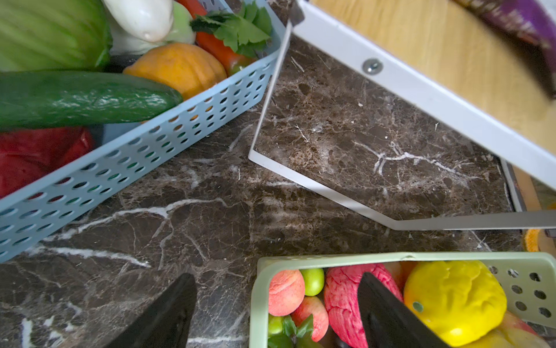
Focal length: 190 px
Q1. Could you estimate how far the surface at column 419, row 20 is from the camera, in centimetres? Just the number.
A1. 8.5

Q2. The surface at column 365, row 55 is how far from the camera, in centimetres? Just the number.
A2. 7.8

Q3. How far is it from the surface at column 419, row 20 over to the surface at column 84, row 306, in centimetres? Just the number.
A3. 29.0

